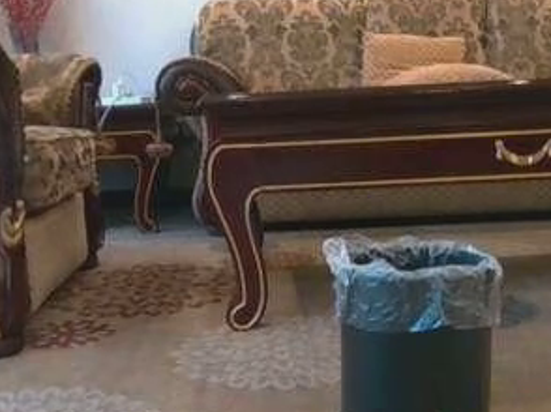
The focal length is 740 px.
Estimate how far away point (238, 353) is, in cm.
149.6
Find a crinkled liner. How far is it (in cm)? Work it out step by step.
Location: (405, 285)
Opposite edges: (334, 283), (499, 283)
Size in the image = 499 - 334 = 165 px
Actual size ≈ 22.1 cm
Depth = focal length * actual size / size in the image = 740 * 22.1 / 165 = 99.1 cm
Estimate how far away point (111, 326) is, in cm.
173.7
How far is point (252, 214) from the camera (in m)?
1.588
